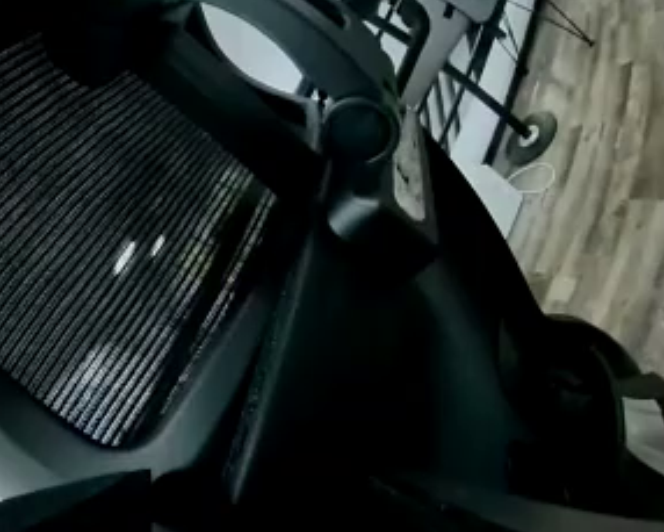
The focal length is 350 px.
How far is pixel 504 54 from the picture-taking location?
2493 millimetres

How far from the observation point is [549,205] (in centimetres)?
186.2

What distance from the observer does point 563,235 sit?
1.703 m

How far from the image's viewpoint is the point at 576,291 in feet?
4.936

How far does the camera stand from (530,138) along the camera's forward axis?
7.196ft

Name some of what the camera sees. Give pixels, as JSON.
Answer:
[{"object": "mesh panel", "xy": [70, 259]}]

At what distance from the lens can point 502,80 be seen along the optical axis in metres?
2.499

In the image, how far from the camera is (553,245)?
68.29 inches

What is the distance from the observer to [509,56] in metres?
2.493
